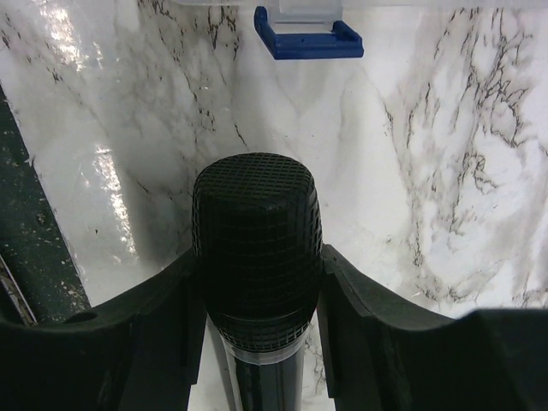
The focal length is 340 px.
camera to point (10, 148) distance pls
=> 0.126 m
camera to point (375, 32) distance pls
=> 0.133 m
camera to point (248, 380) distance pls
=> 0.133 m
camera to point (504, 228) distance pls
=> 0.204 m
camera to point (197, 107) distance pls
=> 0.127 m
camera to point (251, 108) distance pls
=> 0.132 m
